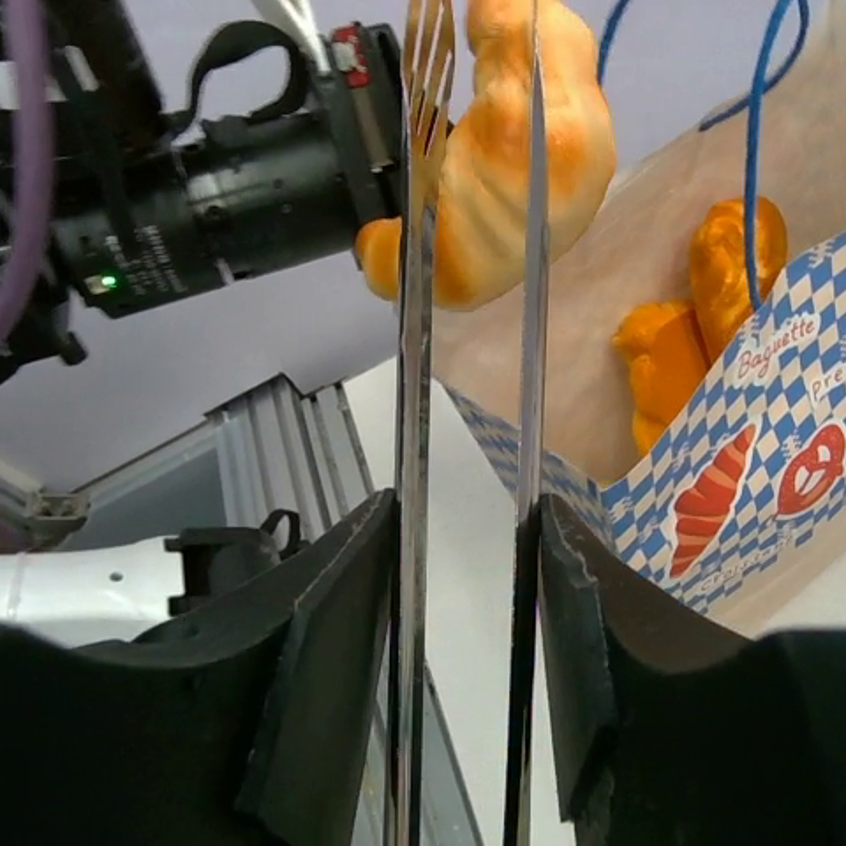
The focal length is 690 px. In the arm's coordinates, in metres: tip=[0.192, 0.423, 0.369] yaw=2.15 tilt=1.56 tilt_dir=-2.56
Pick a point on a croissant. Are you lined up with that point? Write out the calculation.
Croissant: at (704, 506)
Going straight down, the gripper lands at: (660, 810)
Gap right in the image ≈ 0.054 m
Gap up in the image ≈ 0.073 m
Image right, in the arm's axes = (cos(yaw), sin(yaw)) = (cos(2.15), sin(2.15)) = (-0.547, 0.837)
Image up, in the arm's axes = (-sin(yaw), cos(yaw)) = (-0.837, -0.547)
Move = gap right × image right + gap up × image up = 0.054 × (-0.547, 0.837) + 0.073 × (-0.837, -0.547) = (-0.091, 0.005) m
Goal = tip + move = (0.192, 0.423) + (-0.091, 0.005) = (0.101, 0.428) m
Length of the move = √((-0.091)² + 0.005²) = 0.091 m
Lined up (within 0.02 m)? 0.091 ≥ 0.02, so no
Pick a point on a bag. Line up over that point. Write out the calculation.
Bag: at (845, 388)
Going straight down, the gripper lands at: (660, 810)
Gap right in the image ≈ 0.125 m
Gap up in the image ≈ 0.129 m
Image right, in the arm's axes = (cos(yaw), sin(yaw)) = (cos(2.15), sin(2.15)) = (-0.547, 0.837)
Image up, in the arm's axes = (-sin(yaw), cos(yaw)) = (-0.837, -0.547)
Move = gap right × image right + gap up × image up = 0.125 × (-0.547, 0.837) + 0.129 × (-0.837, -0.547) = (-0.176, 0.034) m
Goal = tip + move = (0.192, 0.423) + (-0.176, 0.034) = (0.016, 0.457) m
Length of the move = √((-0.176)² + 0.034²) = 0.179 m
Lined up before the move (within 0.02 m)? 0.179 ≥ 0.02, so no
